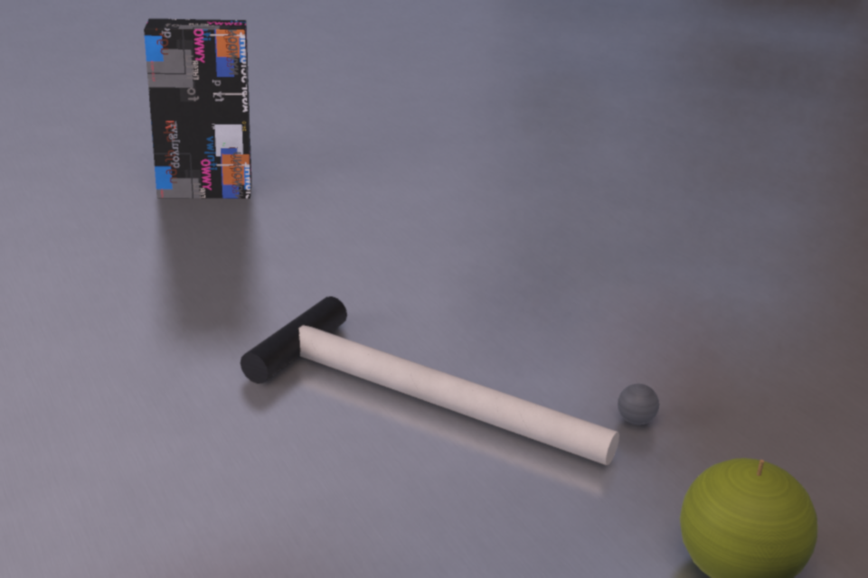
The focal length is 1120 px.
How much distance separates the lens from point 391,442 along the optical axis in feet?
2.663

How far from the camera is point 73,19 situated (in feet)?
5.769

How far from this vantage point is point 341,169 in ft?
4.147

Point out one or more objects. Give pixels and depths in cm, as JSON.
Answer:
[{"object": "box", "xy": [199, 107], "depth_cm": 112.8}, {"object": "ball", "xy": [638, 404], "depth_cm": 82.6}]

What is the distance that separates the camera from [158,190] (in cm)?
116.5

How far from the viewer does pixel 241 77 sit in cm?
111.8

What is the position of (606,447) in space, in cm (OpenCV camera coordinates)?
(12.0, 11.1, 78.4)

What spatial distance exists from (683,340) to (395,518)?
13.48 inches

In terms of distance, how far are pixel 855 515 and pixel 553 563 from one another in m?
0.219

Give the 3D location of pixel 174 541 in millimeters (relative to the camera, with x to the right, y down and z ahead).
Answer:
(-163, 159, 708)

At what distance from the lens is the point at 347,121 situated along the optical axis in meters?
1.403

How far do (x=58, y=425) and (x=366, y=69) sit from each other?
2.974 feet

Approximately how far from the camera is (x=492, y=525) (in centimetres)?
73.6

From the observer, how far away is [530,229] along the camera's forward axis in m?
1.144

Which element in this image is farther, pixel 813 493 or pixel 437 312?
pixel 437 312

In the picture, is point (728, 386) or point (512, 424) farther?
point (728, 386)

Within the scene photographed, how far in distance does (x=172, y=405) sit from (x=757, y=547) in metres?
0.432

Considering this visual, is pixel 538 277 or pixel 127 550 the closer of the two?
pixel 127 550
